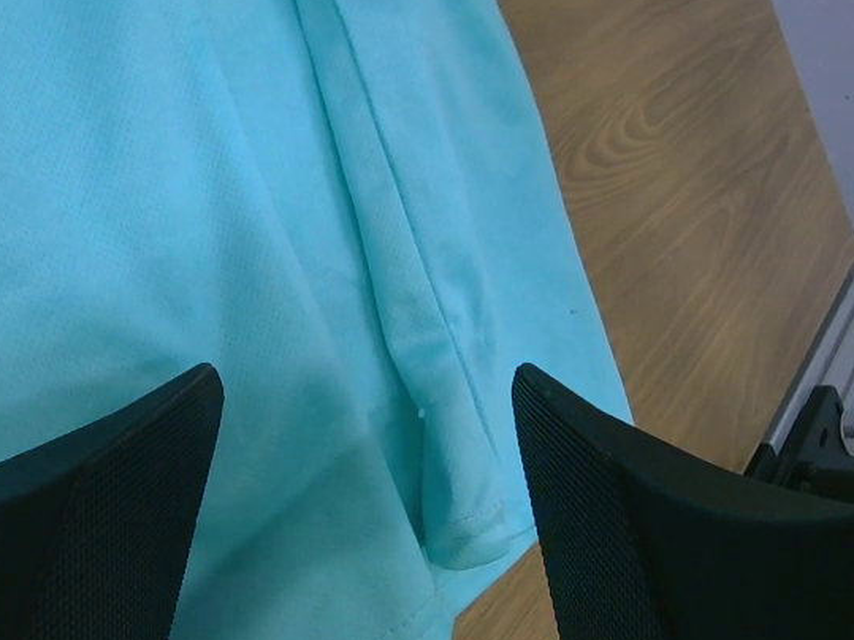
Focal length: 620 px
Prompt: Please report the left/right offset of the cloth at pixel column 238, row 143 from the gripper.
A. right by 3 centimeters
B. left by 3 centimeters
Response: B.

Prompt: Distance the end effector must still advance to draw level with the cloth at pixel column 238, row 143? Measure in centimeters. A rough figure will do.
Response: 6 centimeters

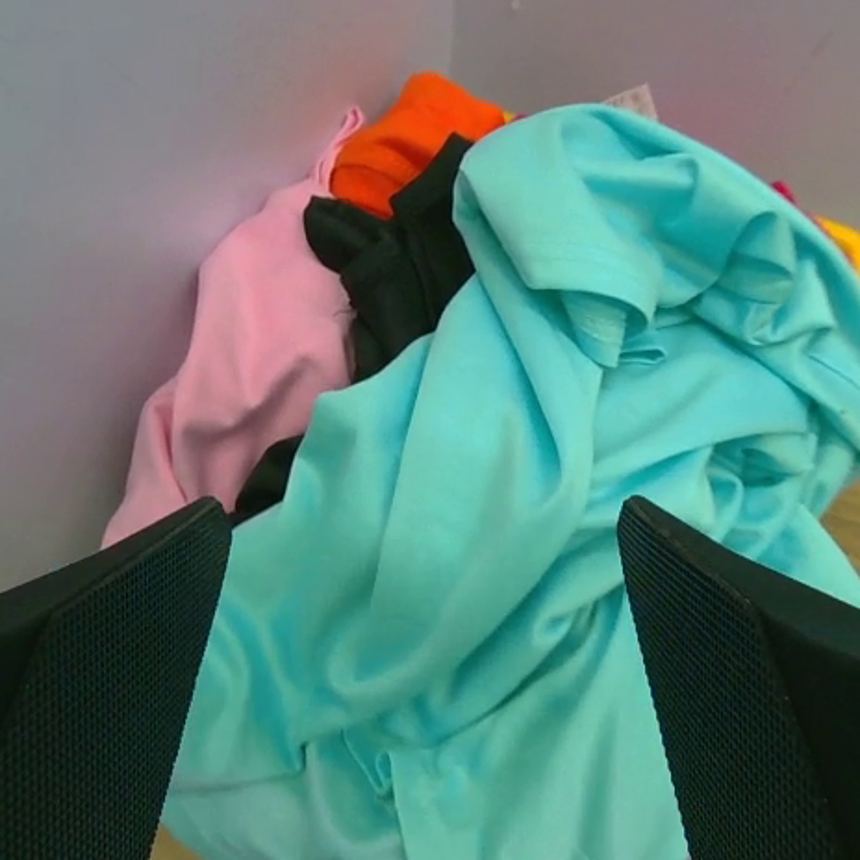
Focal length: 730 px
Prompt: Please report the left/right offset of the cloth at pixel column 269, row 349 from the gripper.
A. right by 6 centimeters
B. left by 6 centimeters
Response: B.

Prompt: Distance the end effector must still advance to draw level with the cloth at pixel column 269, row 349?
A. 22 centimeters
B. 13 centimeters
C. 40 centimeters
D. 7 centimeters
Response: B.

